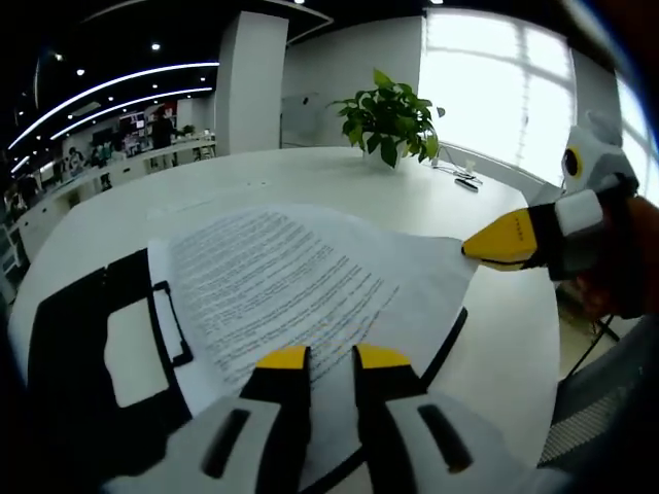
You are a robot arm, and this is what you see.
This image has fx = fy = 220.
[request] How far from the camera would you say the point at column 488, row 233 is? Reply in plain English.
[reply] It's roughly 9.6 cm from the lens.
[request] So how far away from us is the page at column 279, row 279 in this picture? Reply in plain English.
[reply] I'd say 18.0 cm.
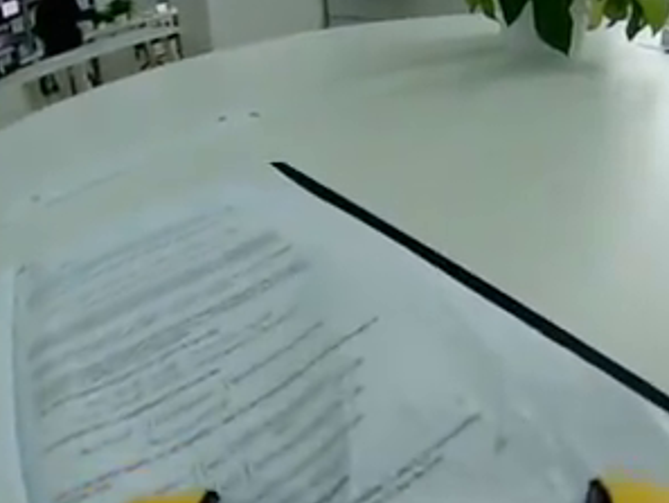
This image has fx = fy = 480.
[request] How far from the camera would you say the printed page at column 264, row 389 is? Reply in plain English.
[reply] It's roughly 15.1 cm from the lens.
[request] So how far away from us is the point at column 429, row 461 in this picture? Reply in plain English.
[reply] I'd say 12.0 cm.
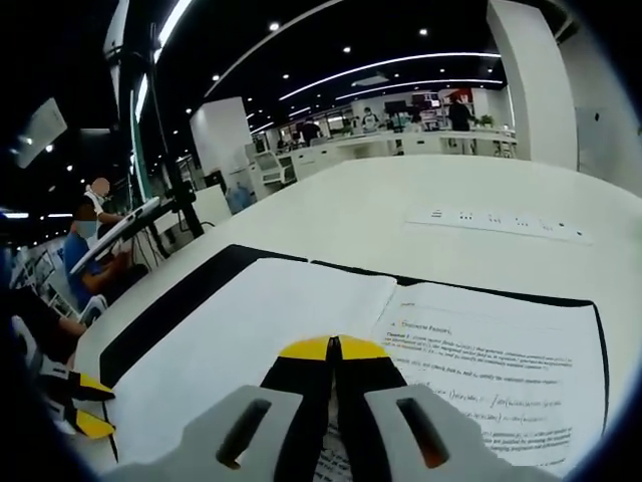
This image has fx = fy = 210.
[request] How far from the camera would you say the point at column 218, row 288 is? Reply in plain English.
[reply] It's roughly 22.9 cm from the lens.
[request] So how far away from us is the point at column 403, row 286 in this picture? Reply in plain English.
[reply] I'd say 15.3 cm.
